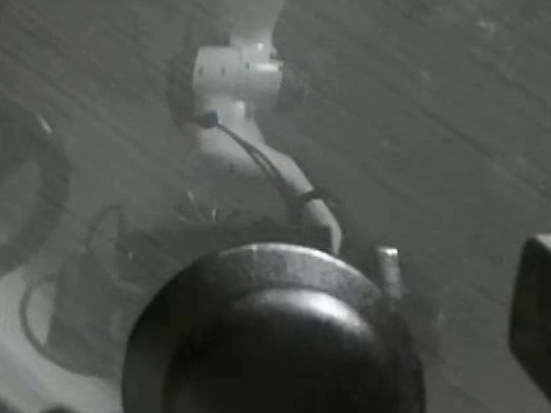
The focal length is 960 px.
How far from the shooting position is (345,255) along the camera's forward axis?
235 millimetres

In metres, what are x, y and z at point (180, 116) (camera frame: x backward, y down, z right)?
(-0.231, -0.022, -0.023)

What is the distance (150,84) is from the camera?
230 mm

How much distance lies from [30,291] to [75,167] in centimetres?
3.2

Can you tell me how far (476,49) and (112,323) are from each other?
0.11 metres

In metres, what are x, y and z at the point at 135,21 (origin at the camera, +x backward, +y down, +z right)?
(-0.229, -0.045, -0.033)

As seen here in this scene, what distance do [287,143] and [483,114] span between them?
1.78 inches

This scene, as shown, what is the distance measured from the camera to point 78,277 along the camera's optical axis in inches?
8.97

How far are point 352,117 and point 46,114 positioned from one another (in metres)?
0.07

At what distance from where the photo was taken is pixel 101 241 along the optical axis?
0.23 meters

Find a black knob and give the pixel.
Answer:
(273, 354)

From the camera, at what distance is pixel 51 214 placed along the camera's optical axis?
22.7cm

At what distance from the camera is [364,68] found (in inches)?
9.26

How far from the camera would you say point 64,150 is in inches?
8.95

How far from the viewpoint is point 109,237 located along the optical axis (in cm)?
22.9
